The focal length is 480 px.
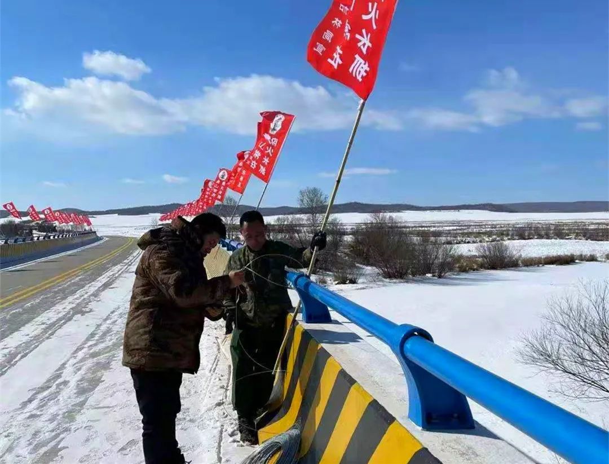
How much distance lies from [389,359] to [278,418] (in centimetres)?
130

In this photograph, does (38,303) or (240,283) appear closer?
(240,283)

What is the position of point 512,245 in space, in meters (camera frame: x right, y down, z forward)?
(17.56, 1.14, 40.22)

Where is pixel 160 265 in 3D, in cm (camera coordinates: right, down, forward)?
(-87, 21, 290)

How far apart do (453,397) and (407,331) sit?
14.8 inches

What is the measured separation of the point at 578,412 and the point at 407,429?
234 inches

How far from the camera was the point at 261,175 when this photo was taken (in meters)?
13.1

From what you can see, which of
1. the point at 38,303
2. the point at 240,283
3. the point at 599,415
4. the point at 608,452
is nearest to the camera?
the point at 608,452

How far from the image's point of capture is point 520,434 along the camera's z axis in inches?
228

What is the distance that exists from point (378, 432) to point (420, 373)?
14.6 inches

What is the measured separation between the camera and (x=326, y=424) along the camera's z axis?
2.83 m

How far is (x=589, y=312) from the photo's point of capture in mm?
9555

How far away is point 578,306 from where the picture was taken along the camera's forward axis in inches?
377

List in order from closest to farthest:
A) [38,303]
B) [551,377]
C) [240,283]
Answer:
[240,283] → [551,377] → [38,303]

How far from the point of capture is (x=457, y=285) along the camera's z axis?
757 inches

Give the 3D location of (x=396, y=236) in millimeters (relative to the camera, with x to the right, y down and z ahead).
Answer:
(4635, 228, 24141)

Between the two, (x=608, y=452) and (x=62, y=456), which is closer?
(x=608, y=452)

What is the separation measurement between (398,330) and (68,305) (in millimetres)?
11571

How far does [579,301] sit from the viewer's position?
9.57 meters

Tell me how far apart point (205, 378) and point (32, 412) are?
6.07 feet

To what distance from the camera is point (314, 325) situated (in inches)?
165

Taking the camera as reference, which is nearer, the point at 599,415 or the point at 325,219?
the point at 325,219

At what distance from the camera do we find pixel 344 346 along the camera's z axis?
3377mm
